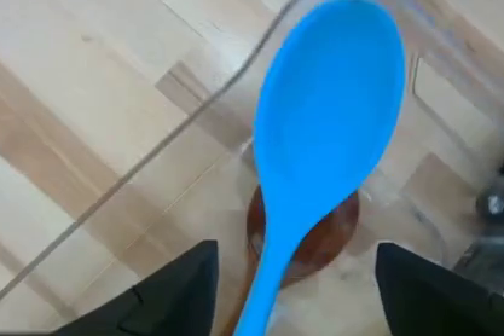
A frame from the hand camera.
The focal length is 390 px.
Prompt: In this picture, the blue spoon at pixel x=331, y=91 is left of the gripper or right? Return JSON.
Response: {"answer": "right"}

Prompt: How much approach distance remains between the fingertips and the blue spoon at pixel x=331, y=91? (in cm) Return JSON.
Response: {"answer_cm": 6.8}

